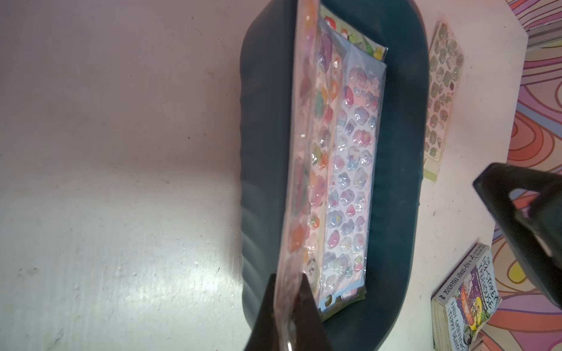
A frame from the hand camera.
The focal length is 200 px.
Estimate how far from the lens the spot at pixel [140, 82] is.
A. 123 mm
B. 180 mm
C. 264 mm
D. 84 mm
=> A. 123 mm
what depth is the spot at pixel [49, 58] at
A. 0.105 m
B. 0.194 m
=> A. 0.105 m
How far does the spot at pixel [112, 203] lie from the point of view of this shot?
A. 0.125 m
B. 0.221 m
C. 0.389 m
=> A. 0.125 m
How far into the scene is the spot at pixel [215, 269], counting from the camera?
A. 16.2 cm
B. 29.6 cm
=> A. 16.2 cm
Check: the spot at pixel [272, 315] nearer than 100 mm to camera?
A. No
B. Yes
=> B. Yes
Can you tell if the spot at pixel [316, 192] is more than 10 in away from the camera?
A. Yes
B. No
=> B. No
